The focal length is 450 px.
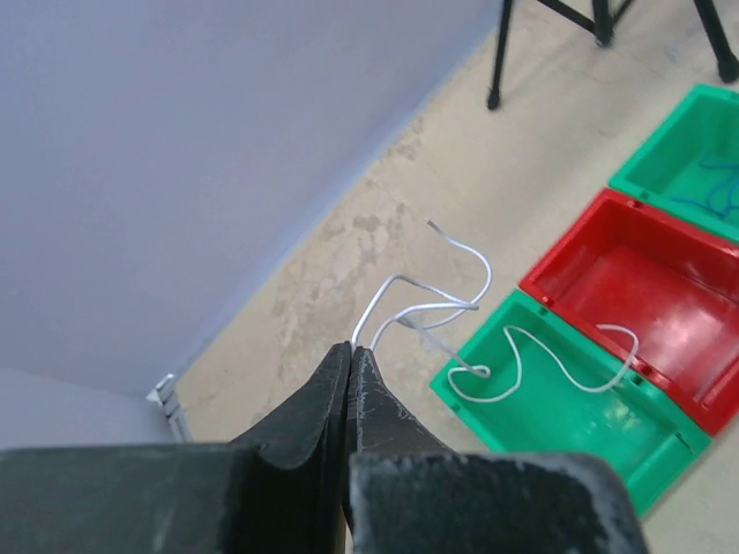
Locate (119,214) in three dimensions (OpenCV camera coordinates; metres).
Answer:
(-0.325, -0.084, 0.563)

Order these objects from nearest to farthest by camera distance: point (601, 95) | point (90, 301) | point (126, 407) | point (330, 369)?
point (330, 369)
point (601, 95)
point (90, 301)
point (126, 407)

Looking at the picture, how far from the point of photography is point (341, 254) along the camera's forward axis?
0.639m

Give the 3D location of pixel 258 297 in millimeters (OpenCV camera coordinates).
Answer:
(-182, 25, 690)

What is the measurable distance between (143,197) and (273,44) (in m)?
0.252

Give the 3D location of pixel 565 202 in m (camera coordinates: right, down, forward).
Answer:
(0.209, -0.087, 0.498)

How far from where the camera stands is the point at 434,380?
0.407 meters

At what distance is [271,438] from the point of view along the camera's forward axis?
78 mm

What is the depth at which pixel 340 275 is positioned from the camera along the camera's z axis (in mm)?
625

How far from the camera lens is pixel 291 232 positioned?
0.701 metres

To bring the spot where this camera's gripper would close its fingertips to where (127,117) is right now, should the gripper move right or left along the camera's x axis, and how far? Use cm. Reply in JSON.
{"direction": "left", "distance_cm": 27.8}

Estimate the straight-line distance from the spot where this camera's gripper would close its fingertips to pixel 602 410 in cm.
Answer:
33.9

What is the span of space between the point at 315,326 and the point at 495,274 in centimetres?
24.9

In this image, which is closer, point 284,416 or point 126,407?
point 284,416

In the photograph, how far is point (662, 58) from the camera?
50.8 cm

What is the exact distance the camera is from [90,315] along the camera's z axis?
0.612m

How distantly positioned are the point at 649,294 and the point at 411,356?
24.8cm

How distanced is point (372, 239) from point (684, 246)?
364mm

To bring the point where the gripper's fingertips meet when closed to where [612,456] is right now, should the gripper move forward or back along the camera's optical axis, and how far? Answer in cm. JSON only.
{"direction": "forward", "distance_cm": 23.3}

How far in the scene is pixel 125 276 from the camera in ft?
1.999

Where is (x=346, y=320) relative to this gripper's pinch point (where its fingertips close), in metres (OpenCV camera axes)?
(-0.031, 0.027, 0.438)

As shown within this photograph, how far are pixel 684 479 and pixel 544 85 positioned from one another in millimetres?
467

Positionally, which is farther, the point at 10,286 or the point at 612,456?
the point at 10,286

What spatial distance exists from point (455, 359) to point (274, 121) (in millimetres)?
408

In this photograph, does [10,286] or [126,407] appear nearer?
[10,286]

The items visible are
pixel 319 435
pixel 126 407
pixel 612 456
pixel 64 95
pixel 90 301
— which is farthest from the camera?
pixel 126 407

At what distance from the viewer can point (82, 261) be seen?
1.866 ft
